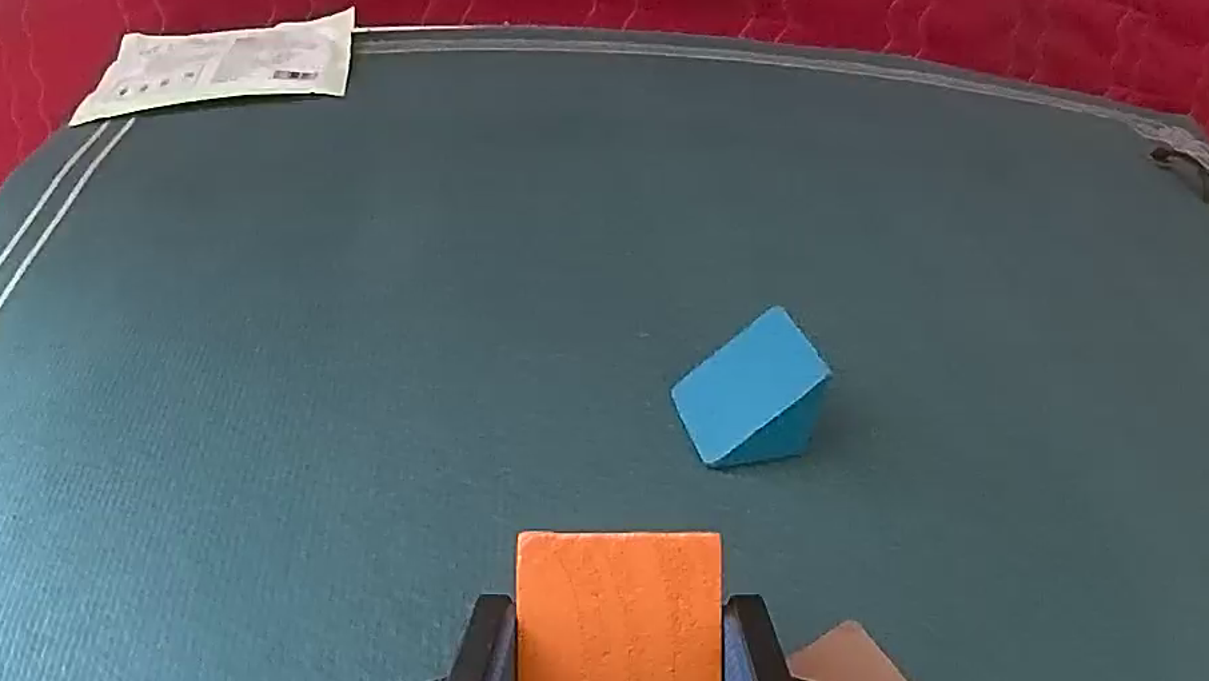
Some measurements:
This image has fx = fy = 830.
How far should the jaws open to grab the blue wedge?
39 mm

For this image, determine the depth of the blue wedge.
206 mm

How far does the camera sit from the orange block?
114 mm

I'm trying to figure out if the green table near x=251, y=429 or the paper leaflet is closer to the camera. Which?
The green table

